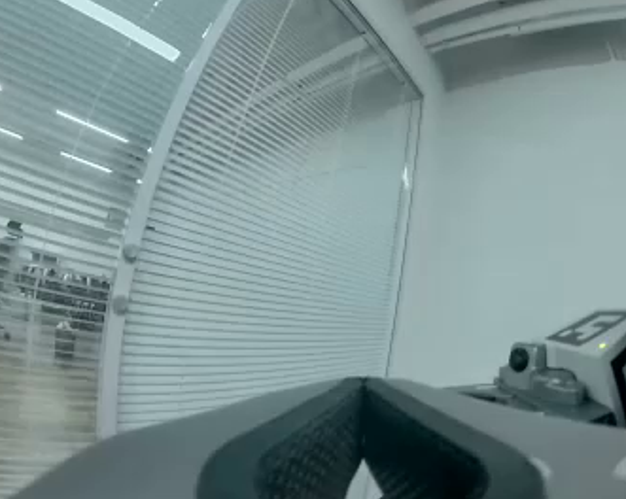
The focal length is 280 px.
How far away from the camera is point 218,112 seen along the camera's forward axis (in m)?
0.566

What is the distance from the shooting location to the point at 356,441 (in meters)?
0.097

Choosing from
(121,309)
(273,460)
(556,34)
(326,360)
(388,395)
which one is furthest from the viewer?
(556,34)

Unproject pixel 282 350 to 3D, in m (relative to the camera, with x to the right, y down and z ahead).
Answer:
(-0.077, 0.243, 0.677)

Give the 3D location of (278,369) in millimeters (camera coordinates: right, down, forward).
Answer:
(-87, 288, 667)

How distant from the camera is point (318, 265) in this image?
755 millimetres

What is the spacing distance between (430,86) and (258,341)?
127.5cm

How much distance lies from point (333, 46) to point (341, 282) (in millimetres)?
718

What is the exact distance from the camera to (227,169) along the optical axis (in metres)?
0.590

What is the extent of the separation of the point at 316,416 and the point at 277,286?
0.599 meters

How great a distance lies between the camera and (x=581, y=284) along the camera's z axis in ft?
2.347

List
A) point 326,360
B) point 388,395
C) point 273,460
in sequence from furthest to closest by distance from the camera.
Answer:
point 326,360 → point 388,395 → point 273,460

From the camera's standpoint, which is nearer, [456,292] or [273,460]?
[273,460]

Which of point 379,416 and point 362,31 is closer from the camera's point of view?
point 379,416

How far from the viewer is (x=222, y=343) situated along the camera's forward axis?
0.580 metres

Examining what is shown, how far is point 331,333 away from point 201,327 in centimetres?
36.4

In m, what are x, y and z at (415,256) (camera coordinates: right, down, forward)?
(0.379, 0.026, 1.015)

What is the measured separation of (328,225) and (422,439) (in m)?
0.716

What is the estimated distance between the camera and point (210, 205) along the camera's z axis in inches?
22.39

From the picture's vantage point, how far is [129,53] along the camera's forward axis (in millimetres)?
441

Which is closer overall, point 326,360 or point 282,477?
point 282,477

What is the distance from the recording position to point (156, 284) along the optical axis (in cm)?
50.3

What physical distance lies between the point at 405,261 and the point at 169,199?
2.516ft
